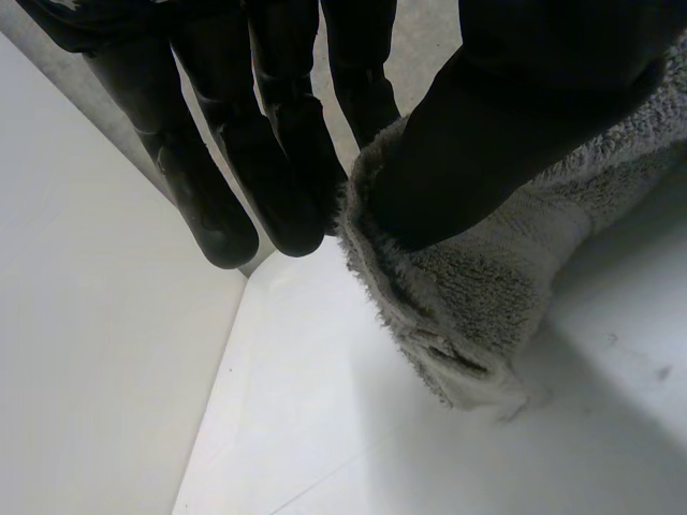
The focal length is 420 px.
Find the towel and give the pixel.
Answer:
(472, 323)

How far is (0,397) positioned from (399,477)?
27.2 centimetres

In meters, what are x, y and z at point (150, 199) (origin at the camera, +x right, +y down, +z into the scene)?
(-0.297, -0.095, 0.643)

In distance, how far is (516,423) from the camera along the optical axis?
168 millimetres

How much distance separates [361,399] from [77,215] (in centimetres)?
40.1

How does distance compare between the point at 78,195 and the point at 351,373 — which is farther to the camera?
the point at 78,195

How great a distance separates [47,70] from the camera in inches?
23.88

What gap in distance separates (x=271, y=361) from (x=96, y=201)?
0.32 meters

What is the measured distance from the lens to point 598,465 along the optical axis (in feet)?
0.45

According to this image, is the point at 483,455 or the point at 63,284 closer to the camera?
the point at 483,455

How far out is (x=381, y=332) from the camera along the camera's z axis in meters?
0.30

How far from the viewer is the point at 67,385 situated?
0.33m

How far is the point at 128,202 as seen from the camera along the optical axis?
57.9cm

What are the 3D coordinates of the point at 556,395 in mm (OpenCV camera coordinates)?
(83, 53, 164)

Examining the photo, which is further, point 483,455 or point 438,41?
point 438,41

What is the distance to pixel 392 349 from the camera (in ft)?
0.89

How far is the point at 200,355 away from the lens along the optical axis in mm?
483

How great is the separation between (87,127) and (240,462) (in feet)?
1.84
